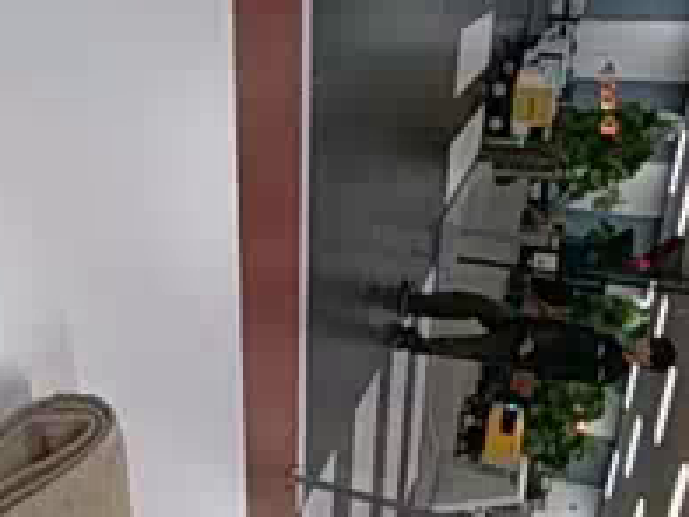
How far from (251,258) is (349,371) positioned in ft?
5.86

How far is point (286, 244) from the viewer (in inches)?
127.26

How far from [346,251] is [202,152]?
3.58 meters

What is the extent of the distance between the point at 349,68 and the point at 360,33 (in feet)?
0.72

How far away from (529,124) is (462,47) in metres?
2.47

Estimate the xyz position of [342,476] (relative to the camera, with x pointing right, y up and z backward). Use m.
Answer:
(-0.023, -1.311, -4.630)

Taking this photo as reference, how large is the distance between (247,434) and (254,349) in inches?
14.17

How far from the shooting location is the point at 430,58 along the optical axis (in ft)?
17.78

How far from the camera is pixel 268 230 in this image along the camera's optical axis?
303.4 cm

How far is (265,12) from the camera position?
266.7 cm

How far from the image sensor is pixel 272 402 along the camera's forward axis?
3.34 meters

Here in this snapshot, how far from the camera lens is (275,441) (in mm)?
3434

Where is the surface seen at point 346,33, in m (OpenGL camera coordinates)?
(-0.003, 1.043, -3.585)

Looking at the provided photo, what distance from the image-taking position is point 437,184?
6.48m

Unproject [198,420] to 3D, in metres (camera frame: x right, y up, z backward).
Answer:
(-0.109, -0.120, -0.555)

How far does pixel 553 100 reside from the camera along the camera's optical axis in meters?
8.73

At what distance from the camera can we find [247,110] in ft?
8.87

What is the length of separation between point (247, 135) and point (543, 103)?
6584mm
